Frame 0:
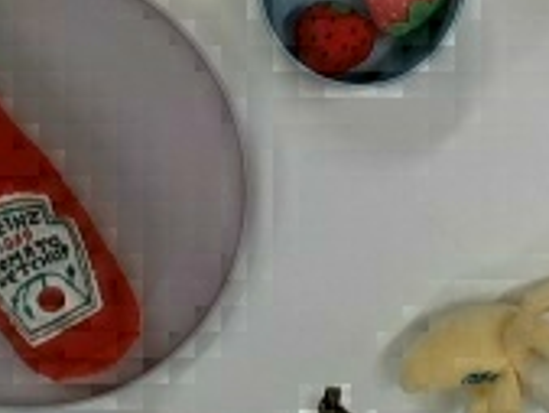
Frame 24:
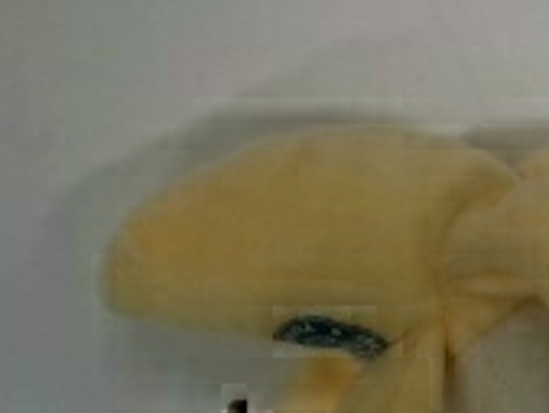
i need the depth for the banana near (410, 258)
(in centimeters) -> Estimated at 17.5 centimeters.
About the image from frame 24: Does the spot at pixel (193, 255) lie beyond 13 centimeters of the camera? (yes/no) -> Yes
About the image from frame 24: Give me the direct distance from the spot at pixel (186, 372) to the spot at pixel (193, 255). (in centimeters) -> The distance is about 3.3 centimeters.
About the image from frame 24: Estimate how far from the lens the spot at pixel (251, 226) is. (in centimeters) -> Estimated at 18.0 centimeters.
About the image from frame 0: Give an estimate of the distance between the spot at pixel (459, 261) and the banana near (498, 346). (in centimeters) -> Close to 5.5 centimeters.
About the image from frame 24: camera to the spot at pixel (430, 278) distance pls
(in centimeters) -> Looks like 17.5 centimeters.
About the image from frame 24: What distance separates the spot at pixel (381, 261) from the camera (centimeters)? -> About 17.6 centimeters.
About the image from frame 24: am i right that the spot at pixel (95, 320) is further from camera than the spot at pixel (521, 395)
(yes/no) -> Yes
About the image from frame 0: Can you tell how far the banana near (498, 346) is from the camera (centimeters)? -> Depth: 55.8 centimeters.
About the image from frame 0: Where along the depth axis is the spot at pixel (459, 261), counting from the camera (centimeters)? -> It's roughly 57.9 centimeters from the lens.
